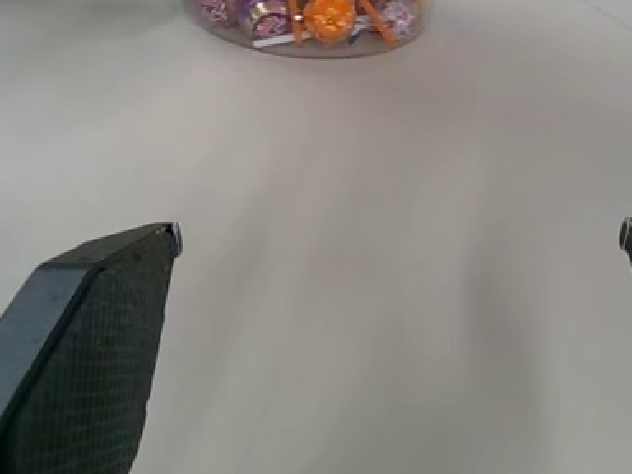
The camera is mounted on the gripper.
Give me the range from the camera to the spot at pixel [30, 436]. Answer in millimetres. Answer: It's 62 millimetres away.
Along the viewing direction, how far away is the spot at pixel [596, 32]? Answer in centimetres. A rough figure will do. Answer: It's about 37 centimetres away.
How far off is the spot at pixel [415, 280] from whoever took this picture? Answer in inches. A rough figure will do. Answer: It's about 8 inches away.
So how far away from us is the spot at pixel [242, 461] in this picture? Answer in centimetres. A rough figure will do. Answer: Roughly 15 centimetres from the viewpoint.
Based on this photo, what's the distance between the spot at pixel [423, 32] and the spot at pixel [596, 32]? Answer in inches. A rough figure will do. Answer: 4 inches or so.
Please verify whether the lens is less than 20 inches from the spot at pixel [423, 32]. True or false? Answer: true
